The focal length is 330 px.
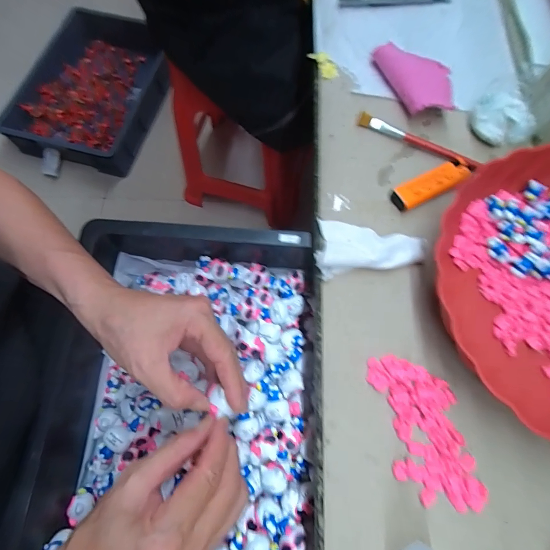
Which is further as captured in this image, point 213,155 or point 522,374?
point 213,155

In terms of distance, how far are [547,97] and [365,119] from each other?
178 mm

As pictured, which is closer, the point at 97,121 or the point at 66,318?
the point at 66,318

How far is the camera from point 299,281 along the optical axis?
37.2cm

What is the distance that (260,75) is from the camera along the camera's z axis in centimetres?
58.2

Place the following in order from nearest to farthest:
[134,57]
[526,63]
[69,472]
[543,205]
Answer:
[543,205] → [69,472] → [526,63] → [134,57]

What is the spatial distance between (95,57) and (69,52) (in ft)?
0.462

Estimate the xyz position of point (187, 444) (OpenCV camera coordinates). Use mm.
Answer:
(-58, 112, 220)

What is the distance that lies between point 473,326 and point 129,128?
1229 mm

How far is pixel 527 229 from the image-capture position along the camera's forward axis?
0.939 feet

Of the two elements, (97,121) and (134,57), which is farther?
(134,57)

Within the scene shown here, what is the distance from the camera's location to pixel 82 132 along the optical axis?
3.690 ft

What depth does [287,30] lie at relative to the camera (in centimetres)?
56.4

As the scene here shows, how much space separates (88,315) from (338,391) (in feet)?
0.640

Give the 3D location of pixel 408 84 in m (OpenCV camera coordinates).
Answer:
(0.139, -0.198, 0.346)

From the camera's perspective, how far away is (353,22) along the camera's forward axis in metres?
0.394

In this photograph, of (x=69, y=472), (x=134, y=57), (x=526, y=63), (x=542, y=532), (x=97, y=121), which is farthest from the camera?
(x=134, y=57)

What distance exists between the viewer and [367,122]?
339mm

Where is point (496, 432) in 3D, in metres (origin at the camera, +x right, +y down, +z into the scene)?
(0.170, 0.121, 0.255)

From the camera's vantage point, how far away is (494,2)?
40.5 centimetres

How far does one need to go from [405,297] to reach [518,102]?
0.249 meters

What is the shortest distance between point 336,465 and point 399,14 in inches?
19.37

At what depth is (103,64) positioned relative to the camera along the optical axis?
123.9 centimetres
